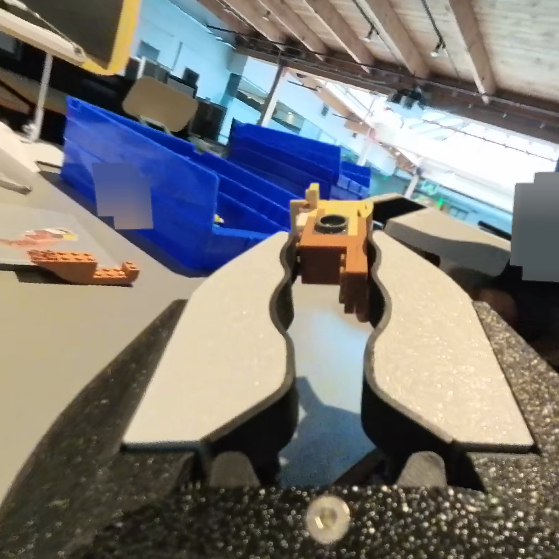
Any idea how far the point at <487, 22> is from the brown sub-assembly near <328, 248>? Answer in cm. About 556.4 cm
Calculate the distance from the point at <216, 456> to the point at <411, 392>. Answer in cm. About 3.6 cm
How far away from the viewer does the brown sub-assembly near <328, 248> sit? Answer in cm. About 12.2 cm
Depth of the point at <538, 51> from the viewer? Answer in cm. About 401.1 cm
